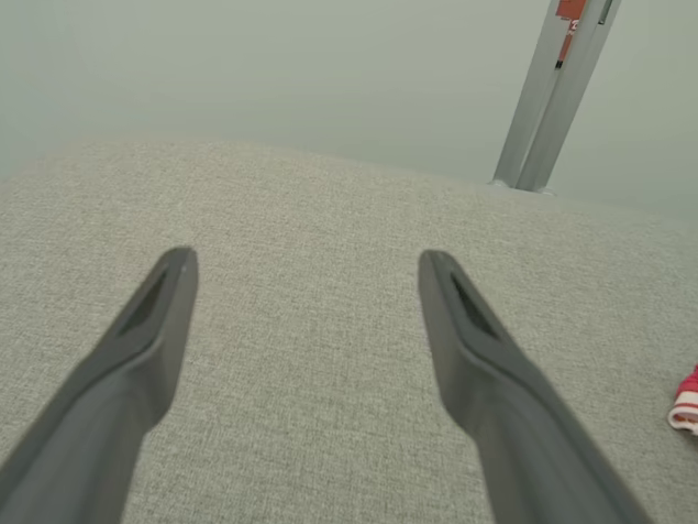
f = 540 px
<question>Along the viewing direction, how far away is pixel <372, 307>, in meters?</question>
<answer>Around 0.295 meters.</answer>
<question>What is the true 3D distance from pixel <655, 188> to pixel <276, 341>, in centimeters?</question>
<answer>Best guess: 70.8 centimeters.</answer>
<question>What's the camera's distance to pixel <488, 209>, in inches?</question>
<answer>The depth is 16.5 inches.</answer>
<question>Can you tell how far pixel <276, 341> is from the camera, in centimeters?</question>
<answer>It's roughly 26.5 centimeters from the lens.</answer>
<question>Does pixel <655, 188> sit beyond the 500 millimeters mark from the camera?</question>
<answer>Yes</answer>
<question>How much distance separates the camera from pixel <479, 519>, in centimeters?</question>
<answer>Approximately 21.1 centimeters.</answer>
